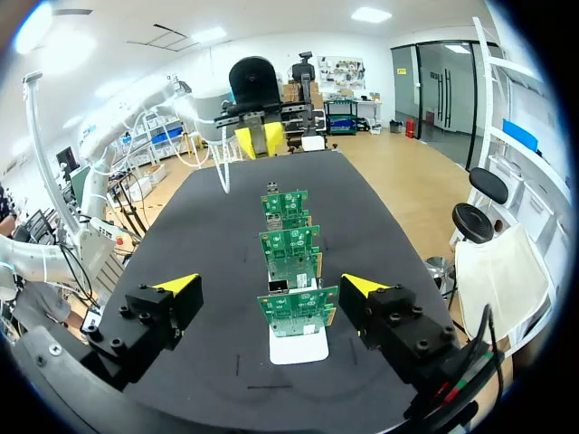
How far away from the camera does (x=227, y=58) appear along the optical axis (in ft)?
9.631

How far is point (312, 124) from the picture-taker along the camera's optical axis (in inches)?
91.95

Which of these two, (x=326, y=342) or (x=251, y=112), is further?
(x=251, y=112)

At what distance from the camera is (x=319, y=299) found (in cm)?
14.8

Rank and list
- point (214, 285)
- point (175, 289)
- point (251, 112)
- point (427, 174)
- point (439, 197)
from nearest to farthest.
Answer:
point (175, 289)
point (251, 112)
point (214, 285)
point (439, 197)
point (427, 174)

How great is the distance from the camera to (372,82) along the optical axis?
3248 mm

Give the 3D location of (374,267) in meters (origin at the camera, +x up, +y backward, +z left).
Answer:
(-0.101, -0.301, -0.174)

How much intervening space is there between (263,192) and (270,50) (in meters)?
3.980

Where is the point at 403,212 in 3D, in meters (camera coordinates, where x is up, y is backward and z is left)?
(-0.009, -1.474, -1.154)

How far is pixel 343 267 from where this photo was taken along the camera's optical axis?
12.43 inches

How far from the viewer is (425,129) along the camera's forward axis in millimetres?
2935

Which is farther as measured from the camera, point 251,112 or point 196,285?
point 251,112

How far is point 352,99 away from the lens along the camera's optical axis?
11.328ft

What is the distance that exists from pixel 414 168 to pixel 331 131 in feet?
6.179

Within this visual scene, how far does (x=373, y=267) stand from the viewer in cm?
30.1

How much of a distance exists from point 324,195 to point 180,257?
0.398m

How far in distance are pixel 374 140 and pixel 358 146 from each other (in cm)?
52.2
